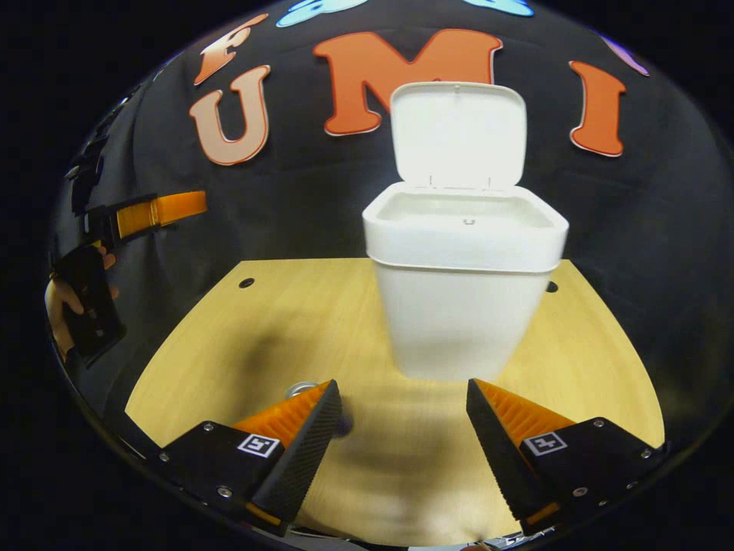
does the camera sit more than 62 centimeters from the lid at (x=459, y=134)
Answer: no
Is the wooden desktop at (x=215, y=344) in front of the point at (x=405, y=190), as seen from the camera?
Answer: no
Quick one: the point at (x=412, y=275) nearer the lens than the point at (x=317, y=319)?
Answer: yes
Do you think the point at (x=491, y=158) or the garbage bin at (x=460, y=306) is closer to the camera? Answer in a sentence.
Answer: Comparing how far the point at (x=491, y=158) and the garbage bin at (x=460, y=306) are from the camera, the nearer is the garbage bin at (x=460, y=306).
